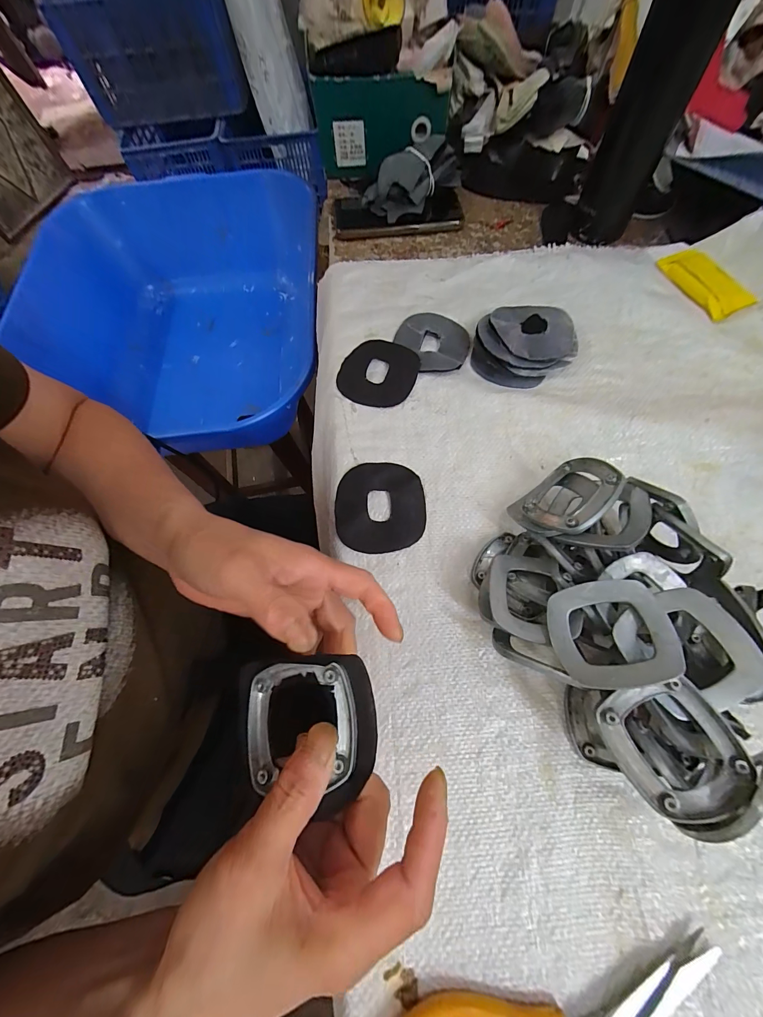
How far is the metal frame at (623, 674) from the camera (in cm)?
19.9
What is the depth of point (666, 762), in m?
0.17
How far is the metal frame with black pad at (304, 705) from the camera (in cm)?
17.8
